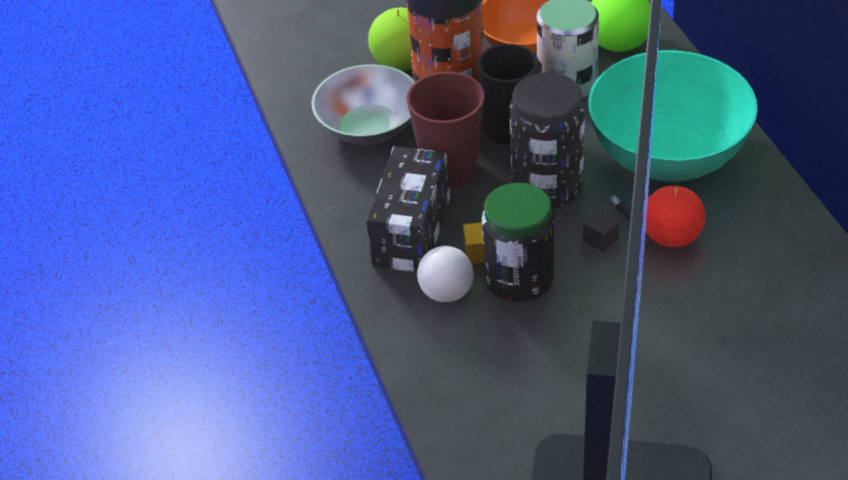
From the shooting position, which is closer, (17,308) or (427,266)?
(427,266)

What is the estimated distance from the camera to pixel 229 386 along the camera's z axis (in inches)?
94.00

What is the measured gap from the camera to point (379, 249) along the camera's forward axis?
5.172 feet

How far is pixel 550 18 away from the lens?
1.709 m

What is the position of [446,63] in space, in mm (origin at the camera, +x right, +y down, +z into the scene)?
(26, -207, 1693)

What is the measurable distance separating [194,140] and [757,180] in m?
1.432

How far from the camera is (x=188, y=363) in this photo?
242.7 cm

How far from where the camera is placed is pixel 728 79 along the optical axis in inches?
66.33

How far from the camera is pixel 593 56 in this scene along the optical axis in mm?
1734

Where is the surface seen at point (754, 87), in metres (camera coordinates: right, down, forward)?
(0.496, -0.229, 2.167)

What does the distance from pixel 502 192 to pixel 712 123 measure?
1.112 ft

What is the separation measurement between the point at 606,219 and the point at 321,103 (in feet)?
1.283

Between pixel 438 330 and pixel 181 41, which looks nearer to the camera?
pixel 438 330

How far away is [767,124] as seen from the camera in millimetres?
2161

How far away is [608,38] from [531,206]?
0.391 metres

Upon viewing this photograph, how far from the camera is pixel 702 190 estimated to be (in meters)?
1.651

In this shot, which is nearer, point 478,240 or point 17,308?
point 478,240
